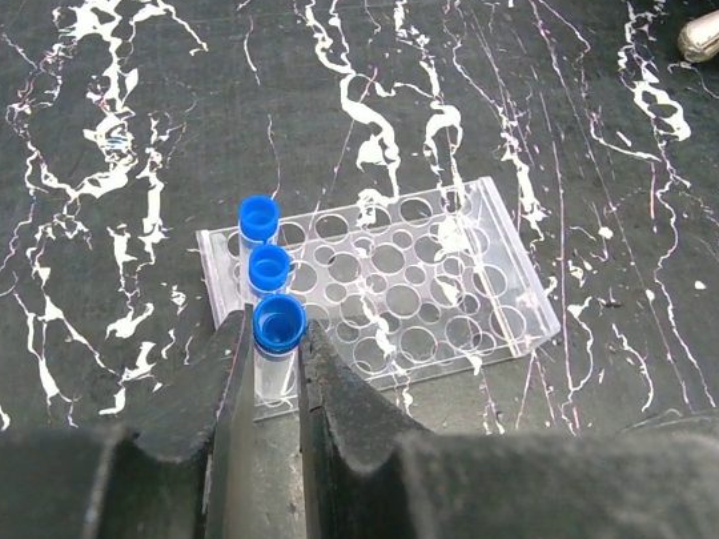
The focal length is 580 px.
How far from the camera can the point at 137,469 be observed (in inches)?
1.53

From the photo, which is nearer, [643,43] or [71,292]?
[71,292]

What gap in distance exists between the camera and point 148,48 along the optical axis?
31.4cm

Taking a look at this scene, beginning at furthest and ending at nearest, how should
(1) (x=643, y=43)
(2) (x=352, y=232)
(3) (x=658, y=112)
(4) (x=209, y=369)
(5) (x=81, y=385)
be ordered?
(1) (x=643, y=43)
(3) (x=658, y=112)
(2) (x=352, y=232)
(5) (x=81, y=385)
(4) (x=209, y=369)

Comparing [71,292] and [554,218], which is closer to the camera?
[71,292]

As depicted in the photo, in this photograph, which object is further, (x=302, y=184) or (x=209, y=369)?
(x=302, y=184)

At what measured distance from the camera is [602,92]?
0.347 metres

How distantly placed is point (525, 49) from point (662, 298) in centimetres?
16.4

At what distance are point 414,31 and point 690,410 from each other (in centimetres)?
24.5

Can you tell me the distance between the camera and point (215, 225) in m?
0.271

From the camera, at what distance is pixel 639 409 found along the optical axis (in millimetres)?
265

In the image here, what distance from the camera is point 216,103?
0.998 feet

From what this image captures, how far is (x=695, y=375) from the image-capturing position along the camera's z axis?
0.907ft

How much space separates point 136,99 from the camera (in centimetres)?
29.8

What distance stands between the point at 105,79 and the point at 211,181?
0.299ft

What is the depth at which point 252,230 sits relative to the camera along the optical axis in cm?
18.4

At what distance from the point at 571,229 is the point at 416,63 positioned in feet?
0.420

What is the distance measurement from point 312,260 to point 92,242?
0.104 meters

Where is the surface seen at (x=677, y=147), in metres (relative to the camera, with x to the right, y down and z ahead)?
(0.172, -0.067, 0.336)

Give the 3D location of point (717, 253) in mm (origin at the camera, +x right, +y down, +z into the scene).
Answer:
(176, -8, 308)

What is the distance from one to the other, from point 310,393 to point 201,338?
0.162m

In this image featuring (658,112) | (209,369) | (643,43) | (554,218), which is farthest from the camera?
(643,43)

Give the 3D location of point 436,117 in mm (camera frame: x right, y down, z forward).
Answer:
(41, -83, 321)
